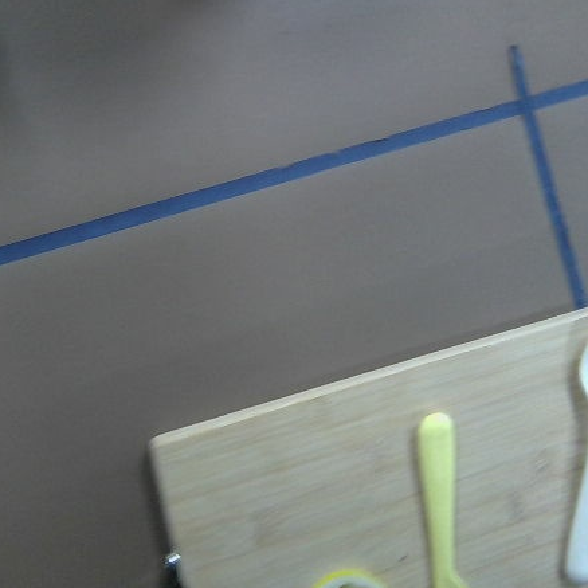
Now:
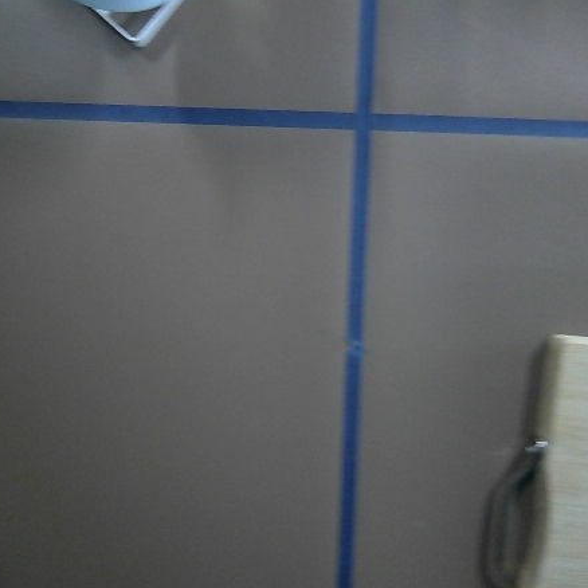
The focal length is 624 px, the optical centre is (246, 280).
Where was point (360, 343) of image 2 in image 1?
out of view
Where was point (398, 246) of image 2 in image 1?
out of view
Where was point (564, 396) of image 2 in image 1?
[174, 501]
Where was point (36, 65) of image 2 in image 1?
out of view
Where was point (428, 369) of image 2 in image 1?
[37, 523]
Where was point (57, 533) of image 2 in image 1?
out of view
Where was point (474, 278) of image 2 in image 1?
[50, 411]
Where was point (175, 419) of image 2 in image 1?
out of view
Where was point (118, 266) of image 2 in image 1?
out of view
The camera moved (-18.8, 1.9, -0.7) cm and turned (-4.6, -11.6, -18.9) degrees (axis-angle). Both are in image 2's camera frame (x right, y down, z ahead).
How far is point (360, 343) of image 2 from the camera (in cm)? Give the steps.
In image 1: out of view, so can't triangulate
Depth by eye ≈ 38.1 cm
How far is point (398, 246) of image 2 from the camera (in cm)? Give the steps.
In image 1: out of view, so can't triangulate
Depth by eye ≈ 37.5 cm
